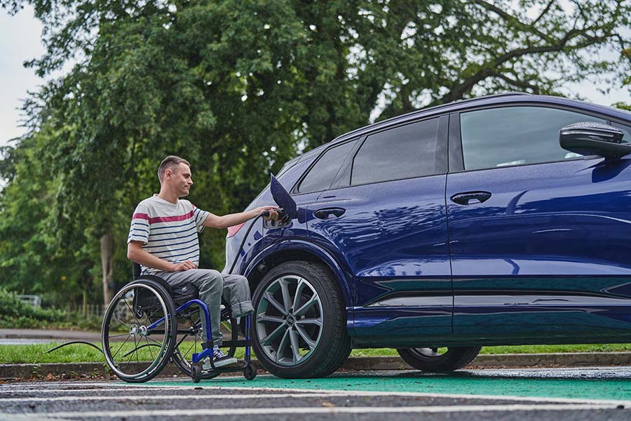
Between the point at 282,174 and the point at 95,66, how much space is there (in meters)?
12.4

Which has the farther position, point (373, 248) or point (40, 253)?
point (40, 253)

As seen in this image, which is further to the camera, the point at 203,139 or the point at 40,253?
the point at 40,253

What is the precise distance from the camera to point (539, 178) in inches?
209

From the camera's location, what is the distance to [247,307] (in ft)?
20.4

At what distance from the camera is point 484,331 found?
539cm

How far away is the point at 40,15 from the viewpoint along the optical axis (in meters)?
19.8

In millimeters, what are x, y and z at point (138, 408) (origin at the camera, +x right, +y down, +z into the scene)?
(-845, 946, 4027)

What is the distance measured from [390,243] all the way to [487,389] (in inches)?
51.1

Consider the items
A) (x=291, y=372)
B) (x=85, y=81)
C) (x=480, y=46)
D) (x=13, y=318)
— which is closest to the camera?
(x=291, y=372)

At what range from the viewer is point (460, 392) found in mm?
4688

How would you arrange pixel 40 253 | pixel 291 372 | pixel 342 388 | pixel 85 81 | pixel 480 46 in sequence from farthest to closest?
pixel 40 253 → pixel 480 46 → pixel 85 81 → pixel 291 372 → pixel 342 388

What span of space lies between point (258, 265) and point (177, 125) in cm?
1121

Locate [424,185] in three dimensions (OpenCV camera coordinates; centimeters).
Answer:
(75, -17, 579)

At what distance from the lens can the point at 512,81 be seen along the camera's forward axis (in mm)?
21875

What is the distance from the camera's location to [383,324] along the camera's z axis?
5781 mm

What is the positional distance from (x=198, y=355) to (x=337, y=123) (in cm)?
1284

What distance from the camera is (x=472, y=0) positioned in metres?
20.7

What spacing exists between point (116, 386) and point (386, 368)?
3.76 meters

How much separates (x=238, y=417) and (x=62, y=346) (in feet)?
19.7

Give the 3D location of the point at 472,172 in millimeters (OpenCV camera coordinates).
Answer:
(1053, -251, 5641)

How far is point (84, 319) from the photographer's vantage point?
31281 millimetres

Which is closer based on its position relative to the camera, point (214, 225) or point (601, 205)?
point (601, 205)
